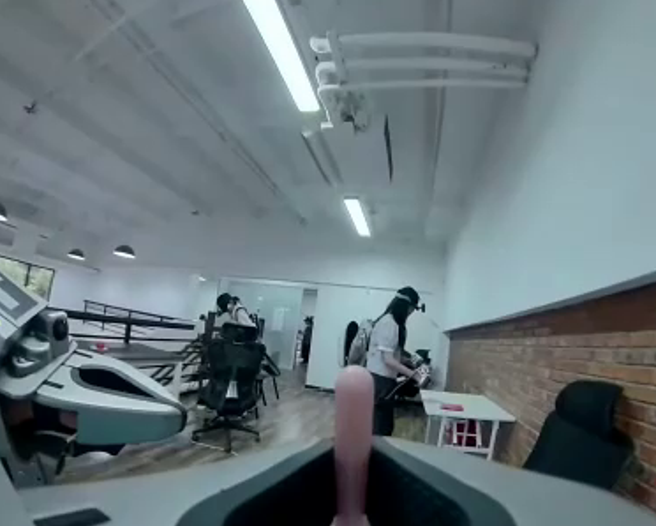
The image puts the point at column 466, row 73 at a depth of 1.35 metres.
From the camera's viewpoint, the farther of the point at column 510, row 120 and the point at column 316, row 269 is the point at column 316, row 269.
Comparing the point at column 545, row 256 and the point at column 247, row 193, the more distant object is the point at column 247, row 193.
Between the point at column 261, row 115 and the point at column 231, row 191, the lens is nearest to the point at column 261, row 115.
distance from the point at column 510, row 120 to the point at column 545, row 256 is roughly 1.11 metres
